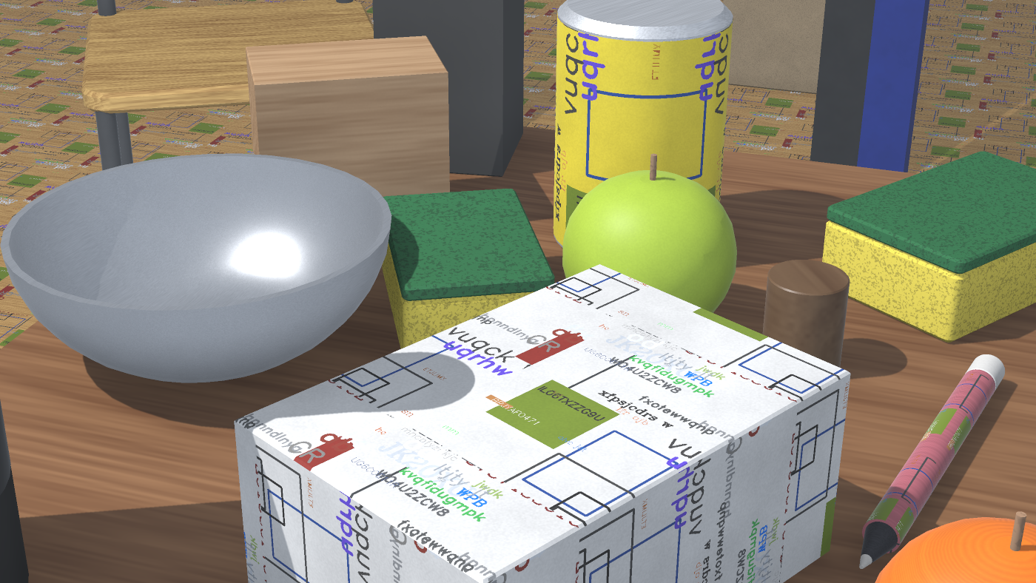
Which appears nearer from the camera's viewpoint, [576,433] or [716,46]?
[576,433]

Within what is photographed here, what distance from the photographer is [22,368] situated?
0.589 m

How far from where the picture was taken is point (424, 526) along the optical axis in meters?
0.385

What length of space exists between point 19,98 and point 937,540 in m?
3.354

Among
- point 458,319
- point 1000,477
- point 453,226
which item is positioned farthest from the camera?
point 453,226

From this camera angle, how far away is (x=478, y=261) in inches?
23.43

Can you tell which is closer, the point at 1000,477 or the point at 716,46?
the point at 1000,477

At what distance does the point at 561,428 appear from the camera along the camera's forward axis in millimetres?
428

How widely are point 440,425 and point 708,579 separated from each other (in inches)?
3.50

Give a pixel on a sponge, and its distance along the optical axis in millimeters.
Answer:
(941, 245), 608 millimeters

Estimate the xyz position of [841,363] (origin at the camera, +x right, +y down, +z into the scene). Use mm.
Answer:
(126, 28, 597)

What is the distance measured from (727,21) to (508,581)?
335 millimetres

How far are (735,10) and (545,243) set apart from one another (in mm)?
2916

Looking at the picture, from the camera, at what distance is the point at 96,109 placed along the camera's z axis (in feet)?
6.983

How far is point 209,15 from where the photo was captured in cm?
245.9

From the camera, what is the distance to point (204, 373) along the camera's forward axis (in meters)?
0.553

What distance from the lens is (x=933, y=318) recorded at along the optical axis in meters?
0.613

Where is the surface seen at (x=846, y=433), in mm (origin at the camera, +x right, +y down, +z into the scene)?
(118, 51, 551)
